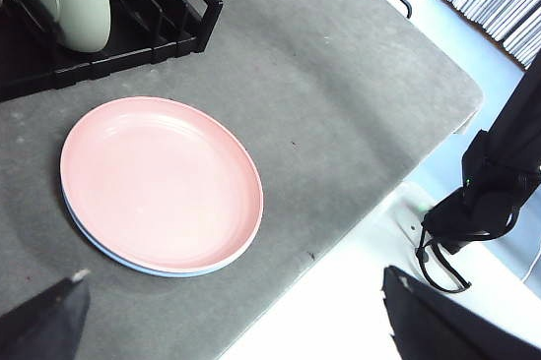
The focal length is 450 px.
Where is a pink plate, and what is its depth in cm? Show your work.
Location: (163, 186)
Edges: (62, 160), (262, 210)
Span in pixels = √((262 - 62)² + (210 - 160)²) = 206 px
Physical span ≈ 20.0 cm
Distance = focal length · physical span / span in pixels = 450 · 20.0 / 206 = 43.7 cm
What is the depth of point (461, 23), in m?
3.342
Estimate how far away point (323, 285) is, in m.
0.478
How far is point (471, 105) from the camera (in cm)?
83.9
